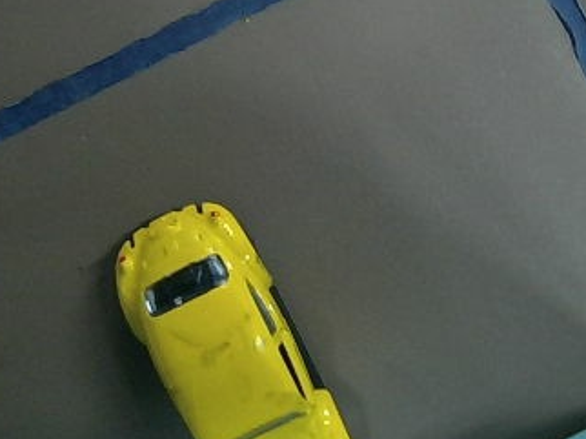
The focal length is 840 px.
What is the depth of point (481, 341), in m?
0.288
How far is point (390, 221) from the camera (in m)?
0.286
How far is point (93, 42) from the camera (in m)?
0.279
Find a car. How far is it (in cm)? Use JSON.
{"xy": [232, 370], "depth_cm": 24.6}
